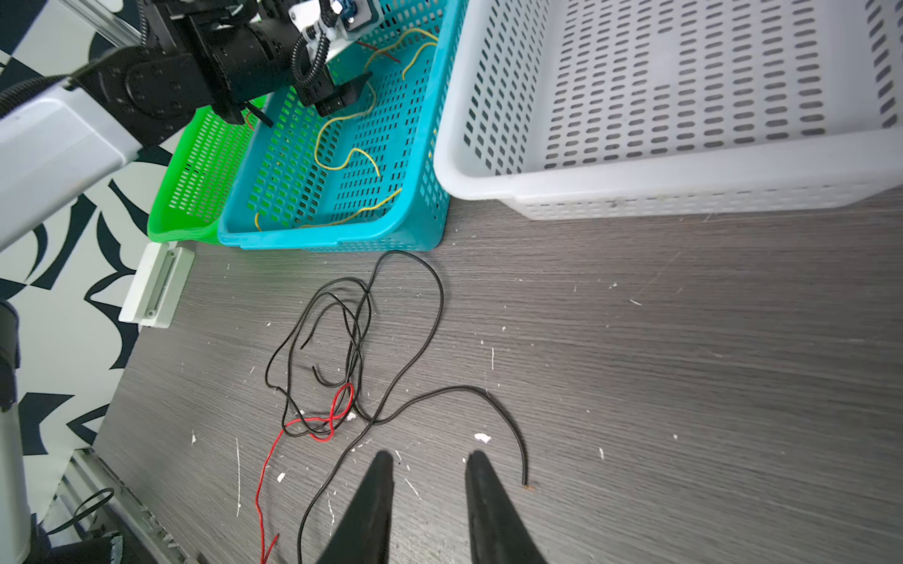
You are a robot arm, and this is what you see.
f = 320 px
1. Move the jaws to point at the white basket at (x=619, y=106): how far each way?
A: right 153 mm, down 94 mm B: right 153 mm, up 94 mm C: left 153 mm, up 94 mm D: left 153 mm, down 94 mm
B
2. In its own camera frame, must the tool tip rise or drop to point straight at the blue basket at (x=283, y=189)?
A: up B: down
A
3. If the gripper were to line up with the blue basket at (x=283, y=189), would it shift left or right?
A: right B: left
B
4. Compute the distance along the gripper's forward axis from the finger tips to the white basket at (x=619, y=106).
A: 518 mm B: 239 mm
B
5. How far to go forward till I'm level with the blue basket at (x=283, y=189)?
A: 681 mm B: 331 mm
B
